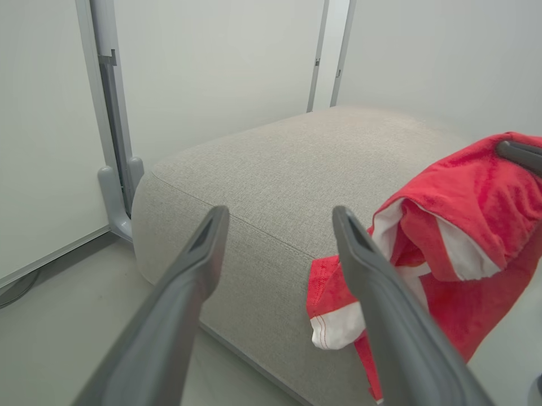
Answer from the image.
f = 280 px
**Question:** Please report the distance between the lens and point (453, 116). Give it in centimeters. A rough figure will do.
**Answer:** 116 cm

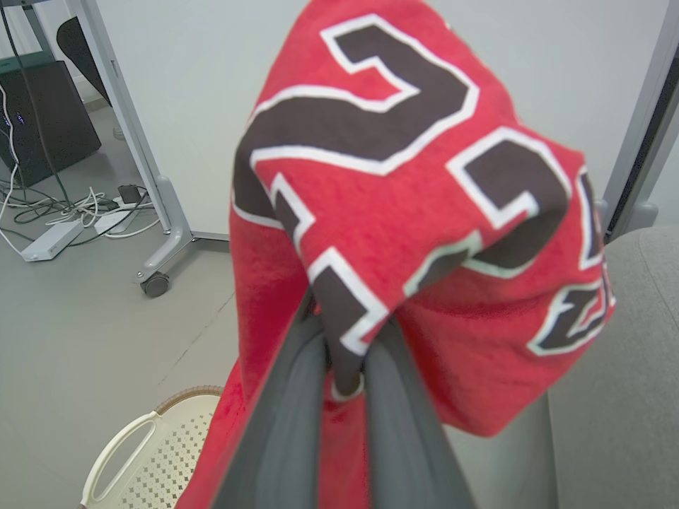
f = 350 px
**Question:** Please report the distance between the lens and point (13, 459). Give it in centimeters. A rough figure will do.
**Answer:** 56 cm

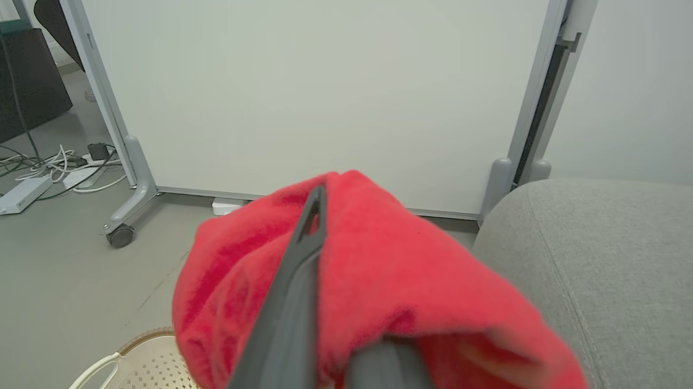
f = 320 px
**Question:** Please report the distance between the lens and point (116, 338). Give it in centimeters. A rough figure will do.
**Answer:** 60 cm

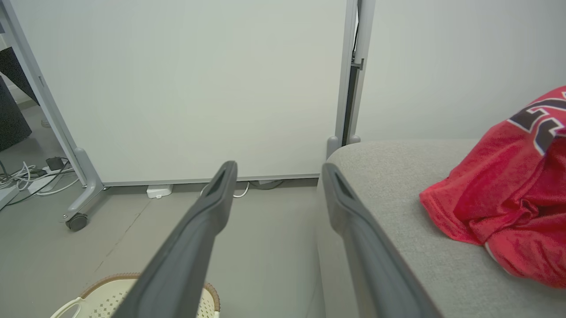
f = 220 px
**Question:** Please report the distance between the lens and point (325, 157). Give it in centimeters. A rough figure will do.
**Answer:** 83 cm

